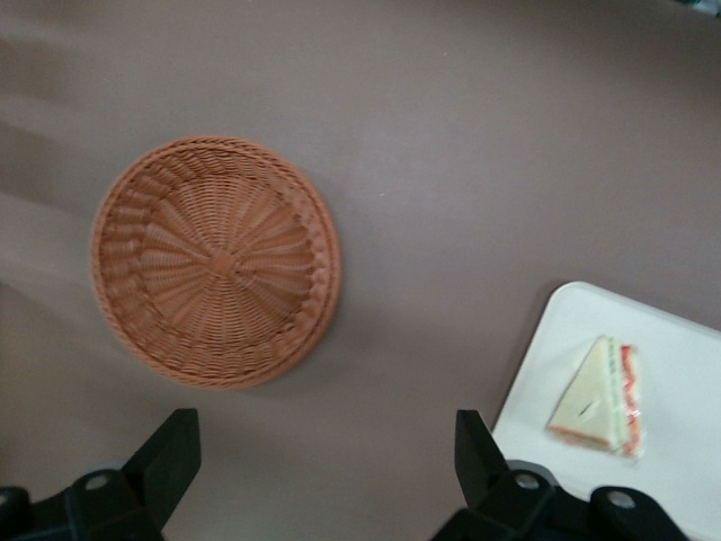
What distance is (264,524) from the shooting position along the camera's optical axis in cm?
59.6

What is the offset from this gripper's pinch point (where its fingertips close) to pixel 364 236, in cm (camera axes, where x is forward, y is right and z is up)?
(38.1, 1.3, 10.2)

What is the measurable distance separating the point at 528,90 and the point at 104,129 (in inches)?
20.47

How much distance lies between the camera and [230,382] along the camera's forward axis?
20.21 inches

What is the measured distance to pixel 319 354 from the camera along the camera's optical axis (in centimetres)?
56.4

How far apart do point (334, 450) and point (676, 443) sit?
0.447 m

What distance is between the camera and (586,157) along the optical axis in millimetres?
526

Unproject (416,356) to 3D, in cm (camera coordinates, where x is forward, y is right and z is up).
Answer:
(56.2, 6.8, -10.3)

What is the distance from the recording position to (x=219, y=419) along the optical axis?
57.9 cm

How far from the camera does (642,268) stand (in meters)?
0.541

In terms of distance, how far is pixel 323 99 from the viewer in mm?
526

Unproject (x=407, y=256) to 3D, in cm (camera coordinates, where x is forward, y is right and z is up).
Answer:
(54.6, 5.4, 2.5)

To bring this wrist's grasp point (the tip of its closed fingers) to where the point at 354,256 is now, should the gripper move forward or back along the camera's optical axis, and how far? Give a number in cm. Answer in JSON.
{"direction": "forward", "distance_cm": 38.4}

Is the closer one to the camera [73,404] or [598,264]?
[598,264]

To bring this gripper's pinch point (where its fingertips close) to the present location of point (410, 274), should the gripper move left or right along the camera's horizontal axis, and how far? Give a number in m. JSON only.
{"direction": "right", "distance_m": 0.071}

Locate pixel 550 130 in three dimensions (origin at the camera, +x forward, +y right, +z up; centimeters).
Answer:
(52.3, 22.5, 17.6)

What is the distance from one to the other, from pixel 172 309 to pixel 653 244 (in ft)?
1.983

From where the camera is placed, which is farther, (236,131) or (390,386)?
(390,386)

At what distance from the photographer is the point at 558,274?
1.785ft

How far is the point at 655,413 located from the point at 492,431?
0.210 meters

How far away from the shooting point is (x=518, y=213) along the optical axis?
536mm

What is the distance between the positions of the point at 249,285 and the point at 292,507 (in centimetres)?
31.0

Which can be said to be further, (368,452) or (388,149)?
(368,452)

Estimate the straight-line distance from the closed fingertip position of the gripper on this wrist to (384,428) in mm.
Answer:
439

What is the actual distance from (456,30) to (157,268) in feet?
1.521
